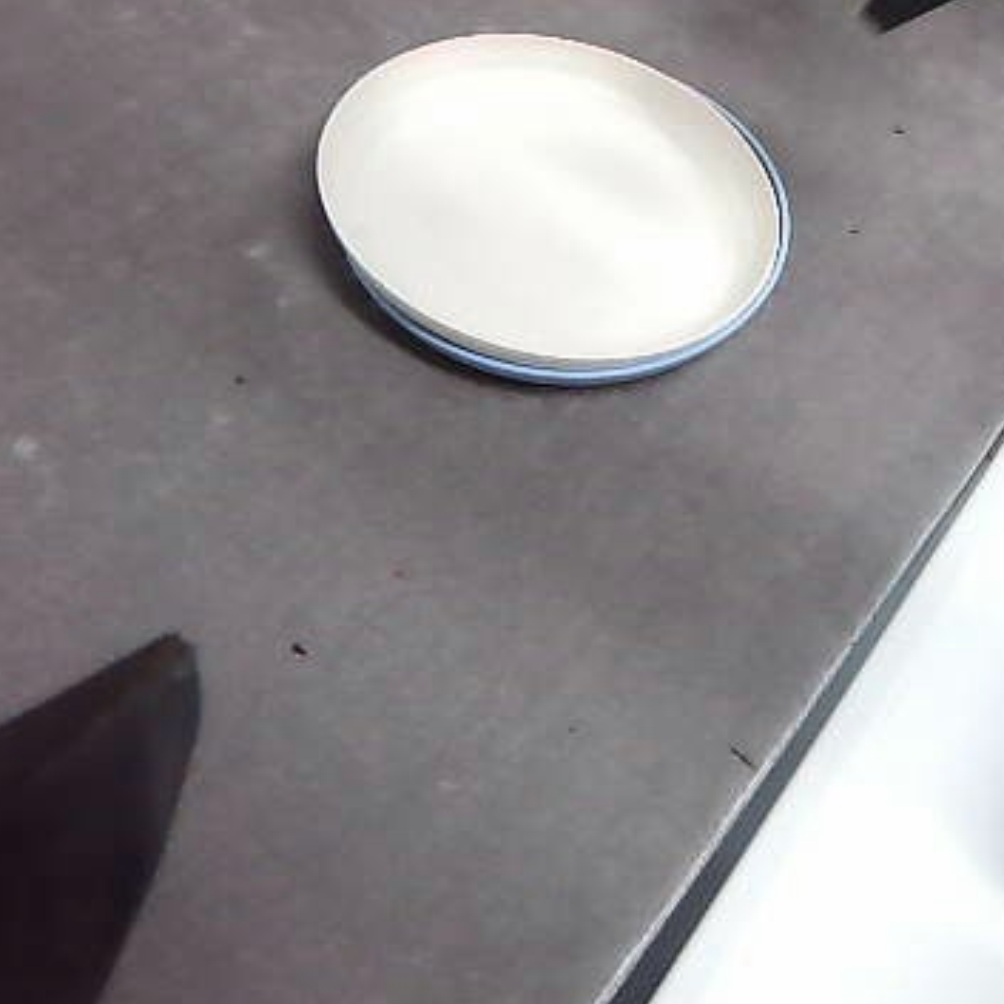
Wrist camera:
How wide does the white plate located at (550, 194) measure in millimetres?

204

How far back from the lens is the white plate located at (550, 194) in millimetres?

596

